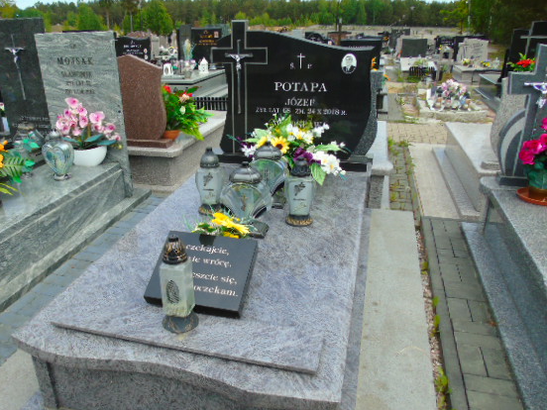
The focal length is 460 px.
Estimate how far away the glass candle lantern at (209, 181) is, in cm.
244.5
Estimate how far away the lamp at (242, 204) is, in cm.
226.4
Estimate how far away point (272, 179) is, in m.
2.54
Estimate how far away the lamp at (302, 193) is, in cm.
237.8
